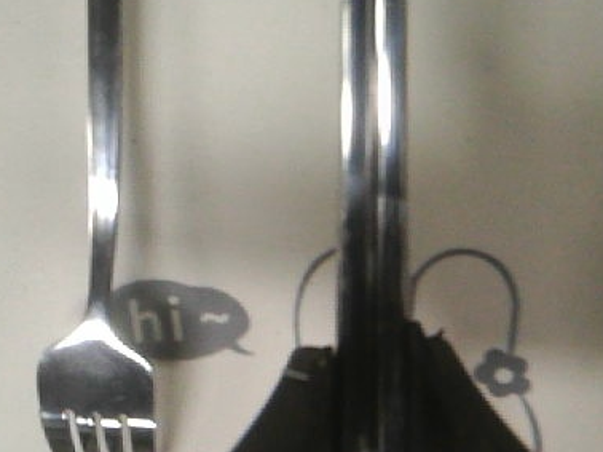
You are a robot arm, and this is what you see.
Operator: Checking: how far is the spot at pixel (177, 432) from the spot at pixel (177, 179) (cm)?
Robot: Estimated: 5.8 cm.
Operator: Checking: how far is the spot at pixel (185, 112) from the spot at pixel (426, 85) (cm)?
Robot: Estimated: 4.9 cm.
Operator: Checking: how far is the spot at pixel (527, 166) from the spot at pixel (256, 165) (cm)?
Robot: Estimated: 5.5 cm.
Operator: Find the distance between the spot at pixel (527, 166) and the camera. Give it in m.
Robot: Approximately 0.156 m.
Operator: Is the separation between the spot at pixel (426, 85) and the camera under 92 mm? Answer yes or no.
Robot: no
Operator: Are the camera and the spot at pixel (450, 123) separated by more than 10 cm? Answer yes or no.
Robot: yes
